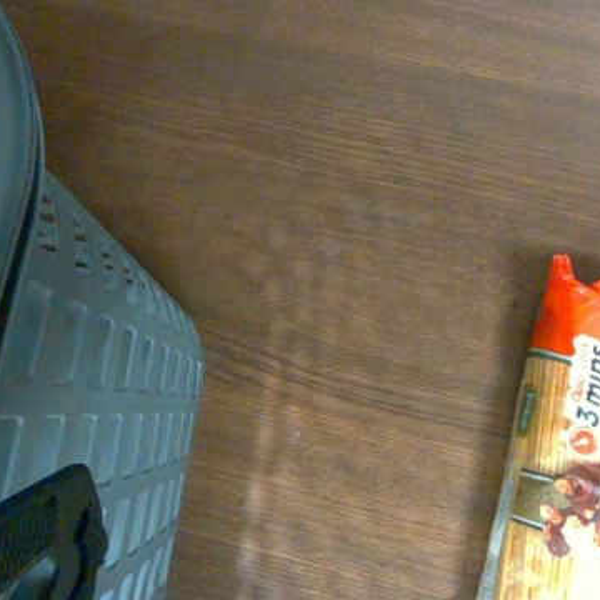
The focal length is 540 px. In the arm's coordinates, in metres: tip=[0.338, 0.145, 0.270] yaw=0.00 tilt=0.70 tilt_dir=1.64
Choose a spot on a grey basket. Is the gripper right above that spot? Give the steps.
Grey basket: at (20, 365)
Spot straight below the gripper: (389, 450)
Gap right in the image ≈ -0.098 m
Gap up in the image ≈ 0.028 m
Image right, in the arm's axes = (cos(yaw), sin(yaw)) = (cos(0.00), sin(0.00)) = (1.000, 0.000)
Image up, in the arm's axes = (-sin(yaw), cos(yaw)) = (0.000, 1.000)
Move = gap right × image right + gap up × image up = -0.098 × (1.000, 0.000) + 0.028 × (0.000, 1.000) = (-0.098, 0.028) m
Target = tip + move = (0.338, 0.145) + (-0.098, 0.028) = (0.240, 0.173) m
Distance to move = √((-0.098)² + 0.028²) = 0.102 m
Lined up (within 0.02 m)? 0.102 ≥ 0.02, so no
